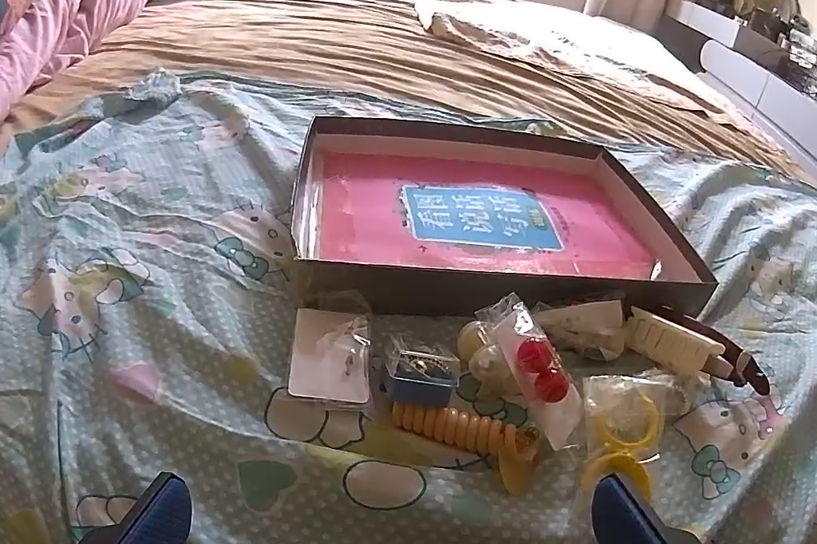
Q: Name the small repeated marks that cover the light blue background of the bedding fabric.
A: Dots
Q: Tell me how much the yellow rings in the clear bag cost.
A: Can't tell from the photo.
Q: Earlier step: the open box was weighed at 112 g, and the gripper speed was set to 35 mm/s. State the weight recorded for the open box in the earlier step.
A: 112 g
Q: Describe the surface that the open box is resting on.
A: It is resting on a bed covered with a light blue cartoon-print sheet.
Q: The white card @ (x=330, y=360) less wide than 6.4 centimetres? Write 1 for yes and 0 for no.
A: 1
